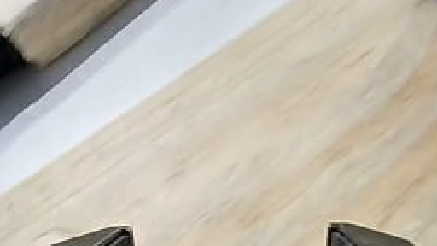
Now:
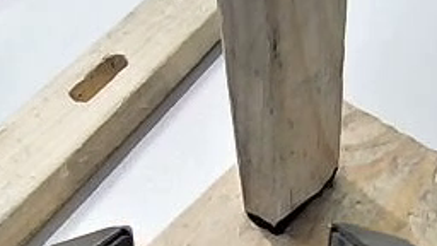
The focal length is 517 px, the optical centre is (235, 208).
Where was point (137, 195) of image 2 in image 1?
out of view
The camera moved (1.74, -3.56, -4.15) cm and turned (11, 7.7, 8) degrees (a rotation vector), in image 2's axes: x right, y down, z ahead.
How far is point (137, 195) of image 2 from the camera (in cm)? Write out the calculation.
Match in image 1: out of view, so can't triangulate
Depth ~ 20.4 cm
